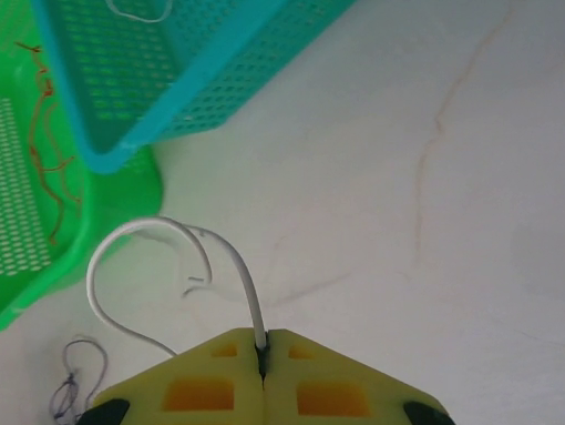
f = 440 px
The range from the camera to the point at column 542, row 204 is 23 cm.
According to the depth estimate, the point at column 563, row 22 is 22 cm from the camera.
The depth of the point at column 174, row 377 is 7 cm.
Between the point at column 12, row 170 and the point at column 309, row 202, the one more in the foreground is the point at column 309, row 202.
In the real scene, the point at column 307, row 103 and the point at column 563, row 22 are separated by 15 cm, point to point.
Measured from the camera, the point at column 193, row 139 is 37 cm away.
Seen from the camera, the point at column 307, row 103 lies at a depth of 30 cm.
